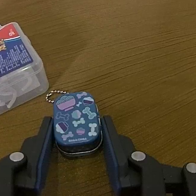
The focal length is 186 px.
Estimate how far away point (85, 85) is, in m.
0.167
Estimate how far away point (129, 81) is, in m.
0.164
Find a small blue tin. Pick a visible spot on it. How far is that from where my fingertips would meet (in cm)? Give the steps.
Where the fingertips would meet: at (80, 121), depth ≈ 12.9 cm
Small blue tin: at (76, 120), depth ≈ 11.2 cm
Forward = object depth − fingertip depth = 11.2 − 12.9 = -1.7 cm
Right of the fingertips ≈ -0.2 cm
Down from the fingertips ≈ -0.6 cm
Total distance = √(forward² + right² + down²) = √((-1.7)² + (-0.2)² + (-0.6)²) = 1.8 cm
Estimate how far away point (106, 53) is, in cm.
19.5
